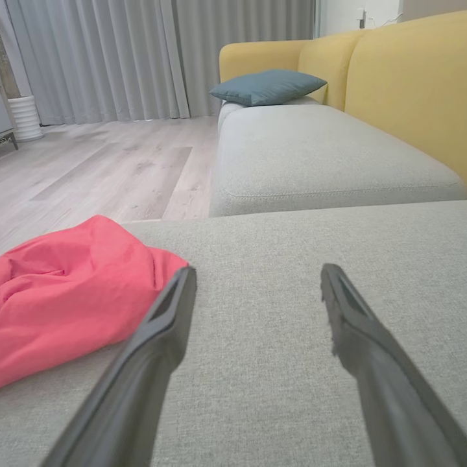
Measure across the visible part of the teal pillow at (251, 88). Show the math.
Actual size ≈ 65.4 cm
Edge pixels: (210, 91), (326, 83)
Size in pixels = √((326 - 210)² + (91 - 83)²) = 116 px
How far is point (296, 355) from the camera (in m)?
0.244
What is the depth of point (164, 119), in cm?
357.1
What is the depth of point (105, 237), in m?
0.320
